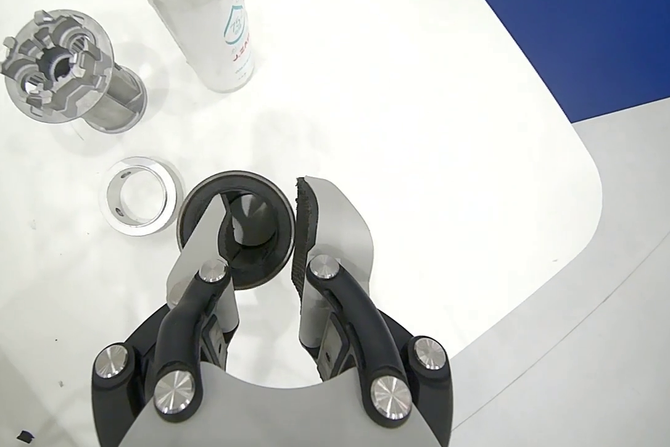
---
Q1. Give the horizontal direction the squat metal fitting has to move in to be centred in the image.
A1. Right

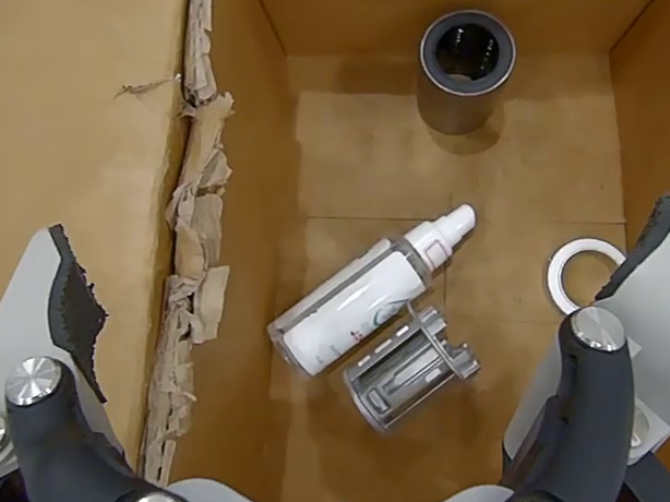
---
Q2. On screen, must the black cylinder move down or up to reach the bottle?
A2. Down

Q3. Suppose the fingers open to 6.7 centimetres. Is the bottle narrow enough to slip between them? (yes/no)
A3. Yes

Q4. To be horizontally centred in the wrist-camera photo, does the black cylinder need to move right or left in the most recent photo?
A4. Left

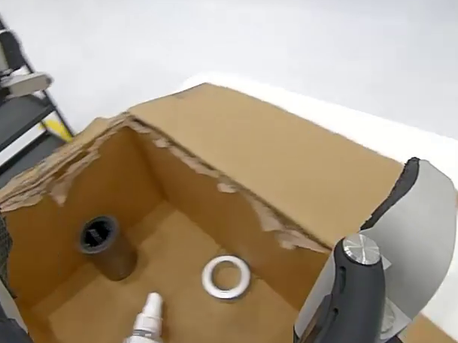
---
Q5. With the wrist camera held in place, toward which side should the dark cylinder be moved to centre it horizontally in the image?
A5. Right

